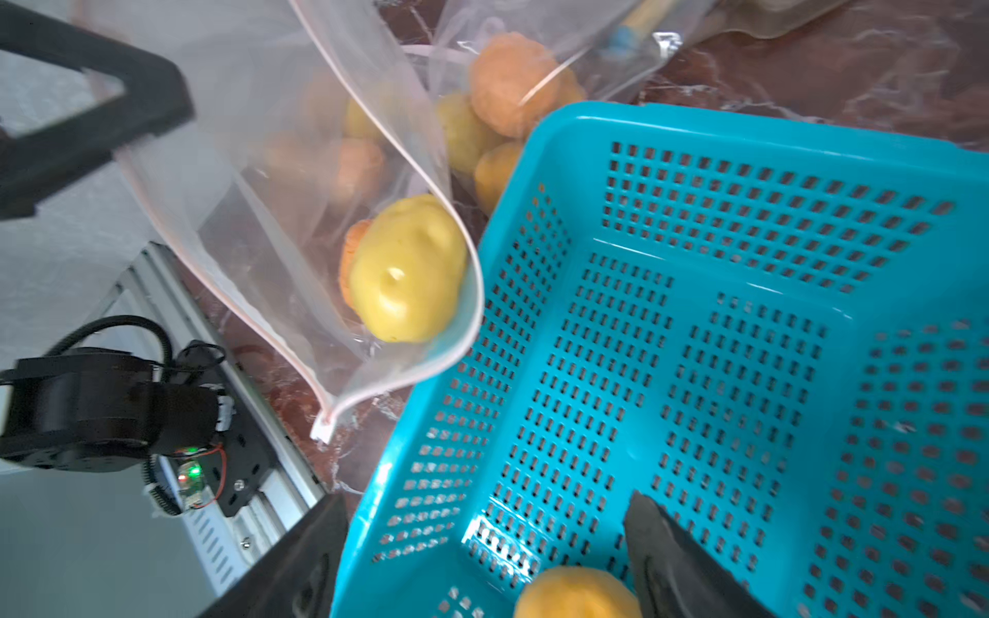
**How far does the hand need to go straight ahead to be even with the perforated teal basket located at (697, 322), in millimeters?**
Estimated 172 millimeters.

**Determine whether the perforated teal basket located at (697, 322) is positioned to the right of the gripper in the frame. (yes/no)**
Yes.

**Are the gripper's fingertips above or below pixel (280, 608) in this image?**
In the image, the gripper's fingertips are above pixel (280, 608).

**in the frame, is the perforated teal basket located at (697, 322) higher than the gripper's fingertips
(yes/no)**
Yes.

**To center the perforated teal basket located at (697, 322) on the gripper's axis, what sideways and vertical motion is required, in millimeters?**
It's 161 millimeters to the right and 37 millimeters down.

